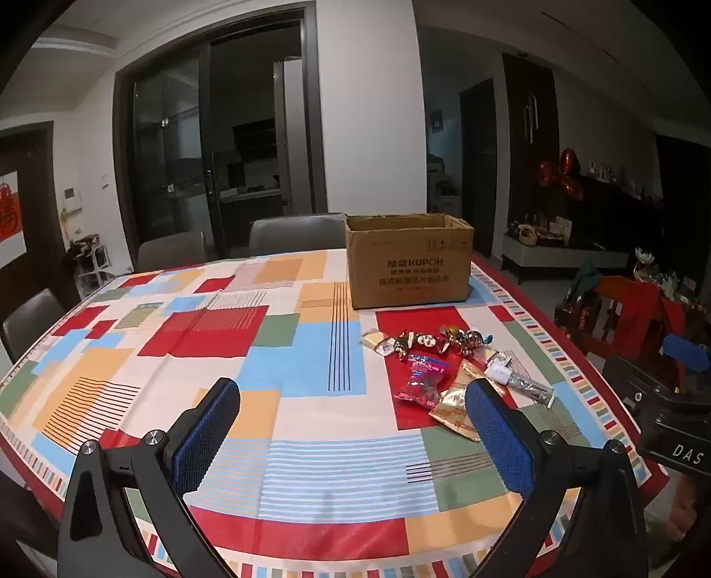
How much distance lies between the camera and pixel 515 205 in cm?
220.7

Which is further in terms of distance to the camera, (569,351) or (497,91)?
(497,91)

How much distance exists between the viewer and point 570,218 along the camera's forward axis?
2126mm

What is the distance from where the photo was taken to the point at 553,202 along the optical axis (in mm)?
2102

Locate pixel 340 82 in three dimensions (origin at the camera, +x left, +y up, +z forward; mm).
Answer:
(69, 1224, 1162)

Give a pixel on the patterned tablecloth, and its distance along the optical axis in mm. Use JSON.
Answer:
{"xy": [276, 320], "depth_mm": 496}

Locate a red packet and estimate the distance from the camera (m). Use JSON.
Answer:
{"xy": [424, 378], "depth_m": 0.312}

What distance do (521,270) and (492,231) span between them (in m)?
0.681

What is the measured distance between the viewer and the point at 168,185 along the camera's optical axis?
145.8 cm

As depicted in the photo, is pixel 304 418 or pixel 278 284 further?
pixel 278 284

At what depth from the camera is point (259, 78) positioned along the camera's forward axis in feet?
8.332

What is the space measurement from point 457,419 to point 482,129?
3.326 m

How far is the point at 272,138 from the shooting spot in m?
3.079

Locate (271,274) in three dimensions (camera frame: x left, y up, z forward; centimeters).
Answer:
(21.8, 7.7, 71.5)

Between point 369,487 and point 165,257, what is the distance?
1066 mm

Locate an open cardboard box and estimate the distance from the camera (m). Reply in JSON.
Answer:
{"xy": [409, 262], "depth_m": 0.472}

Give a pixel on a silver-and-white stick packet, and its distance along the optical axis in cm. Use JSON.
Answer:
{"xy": [520, 379], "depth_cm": 29.8}

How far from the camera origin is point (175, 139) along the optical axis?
1.310m

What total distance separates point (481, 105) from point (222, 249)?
306.7 centimetres

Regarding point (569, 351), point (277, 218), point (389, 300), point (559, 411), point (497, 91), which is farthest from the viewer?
point (497, 91)

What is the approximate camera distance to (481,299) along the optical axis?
52.4 centimetres
